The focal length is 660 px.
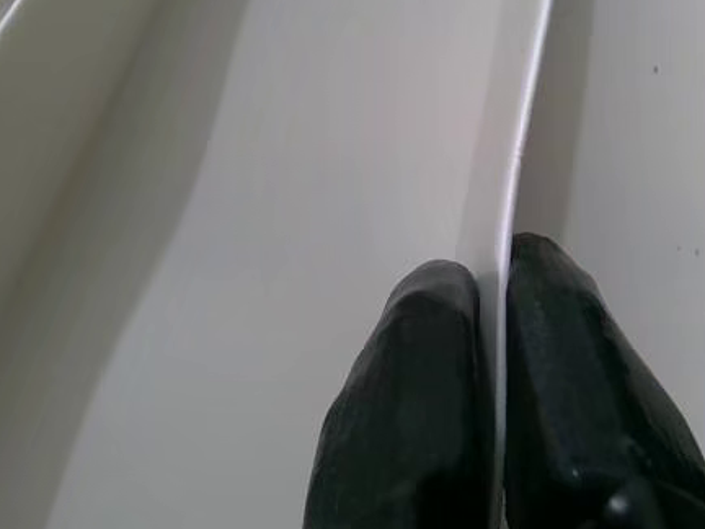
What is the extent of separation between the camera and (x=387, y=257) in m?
0.11

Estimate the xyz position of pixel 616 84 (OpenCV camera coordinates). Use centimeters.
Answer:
(5.0, -3.4, 11.9)

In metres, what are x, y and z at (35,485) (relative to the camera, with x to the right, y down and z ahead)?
(-0.051, 0.036, 0.116)

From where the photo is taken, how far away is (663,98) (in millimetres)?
117

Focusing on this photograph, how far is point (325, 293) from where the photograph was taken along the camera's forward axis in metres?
0.12

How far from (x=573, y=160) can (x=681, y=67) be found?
29 mm

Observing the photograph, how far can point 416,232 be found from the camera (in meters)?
0.11

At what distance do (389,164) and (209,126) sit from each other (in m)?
0.04

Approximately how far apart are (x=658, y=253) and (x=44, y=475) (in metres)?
0.11

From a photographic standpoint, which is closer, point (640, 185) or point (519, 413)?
point (519, 413)

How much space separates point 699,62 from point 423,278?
80 mm

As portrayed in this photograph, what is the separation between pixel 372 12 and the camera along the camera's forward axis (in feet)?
0.45

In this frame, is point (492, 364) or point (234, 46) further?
point (234, 46)

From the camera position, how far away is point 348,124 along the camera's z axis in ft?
0.42

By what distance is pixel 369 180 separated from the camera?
4.76 inches

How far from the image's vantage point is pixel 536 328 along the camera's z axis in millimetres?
68

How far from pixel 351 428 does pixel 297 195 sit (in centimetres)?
6.7

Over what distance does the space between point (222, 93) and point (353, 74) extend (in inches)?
1.09

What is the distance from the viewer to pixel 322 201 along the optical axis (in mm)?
122

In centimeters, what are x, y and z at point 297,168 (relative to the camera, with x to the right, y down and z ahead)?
(-1.0, -1.8, 12.6)
